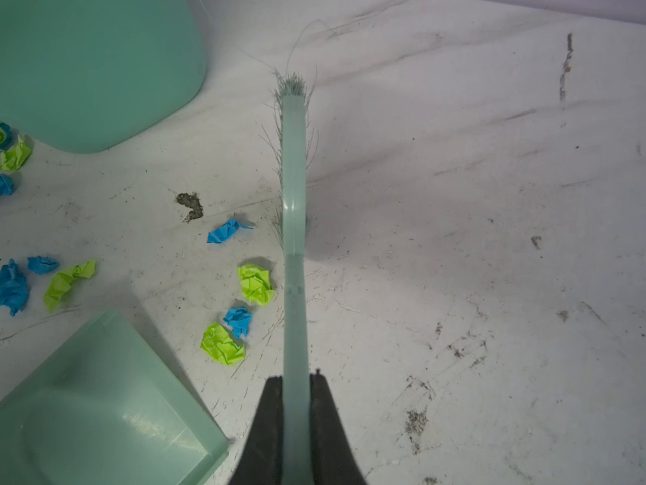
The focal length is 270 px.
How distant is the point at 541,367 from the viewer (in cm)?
23.0

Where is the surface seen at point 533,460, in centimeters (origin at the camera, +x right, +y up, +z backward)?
(14.9, -14.6, -21.8)

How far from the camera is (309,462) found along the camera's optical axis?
0.222 feet

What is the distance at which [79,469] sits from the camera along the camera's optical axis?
0.198m

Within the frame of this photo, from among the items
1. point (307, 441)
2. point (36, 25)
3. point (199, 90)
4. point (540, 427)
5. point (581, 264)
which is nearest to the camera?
point (307, 441)

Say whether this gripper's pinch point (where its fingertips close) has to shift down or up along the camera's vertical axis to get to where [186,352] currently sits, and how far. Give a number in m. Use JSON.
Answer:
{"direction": "down", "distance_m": 0.039}

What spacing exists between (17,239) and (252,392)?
270 millimetres

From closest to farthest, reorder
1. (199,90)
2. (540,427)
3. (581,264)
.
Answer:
1. (540,427)
2. (581,264)
3. (199,90)

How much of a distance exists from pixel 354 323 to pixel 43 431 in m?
0.263

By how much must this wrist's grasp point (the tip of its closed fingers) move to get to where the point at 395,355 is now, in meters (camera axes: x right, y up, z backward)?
(0.068, -0.036, -0.133)

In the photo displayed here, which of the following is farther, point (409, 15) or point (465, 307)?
point (409, 15)

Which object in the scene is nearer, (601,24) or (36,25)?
(36,25)

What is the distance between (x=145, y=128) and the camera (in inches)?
9.99

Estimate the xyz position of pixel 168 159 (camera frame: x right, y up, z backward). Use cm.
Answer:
(-15.4, 7.7, -25.3)

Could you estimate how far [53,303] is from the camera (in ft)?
0.712

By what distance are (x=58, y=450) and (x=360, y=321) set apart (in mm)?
260

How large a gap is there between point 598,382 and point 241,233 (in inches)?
11.68

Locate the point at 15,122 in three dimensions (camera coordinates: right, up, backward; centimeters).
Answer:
(-24.2, 8.9, -18.6)

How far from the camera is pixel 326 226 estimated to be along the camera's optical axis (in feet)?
0.805

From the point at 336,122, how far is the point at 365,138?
3.1cm

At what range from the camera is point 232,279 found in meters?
0.235

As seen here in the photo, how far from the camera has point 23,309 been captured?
0.736 ft

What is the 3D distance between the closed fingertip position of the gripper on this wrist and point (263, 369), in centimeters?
14.2

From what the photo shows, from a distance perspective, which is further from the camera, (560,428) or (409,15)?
(409,15)

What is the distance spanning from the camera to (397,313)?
0.767ft

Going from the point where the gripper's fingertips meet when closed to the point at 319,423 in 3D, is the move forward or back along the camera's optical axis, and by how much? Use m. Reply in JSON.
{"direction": "back", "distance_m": 0.023}

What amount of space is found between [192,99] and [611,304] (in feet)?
1.319
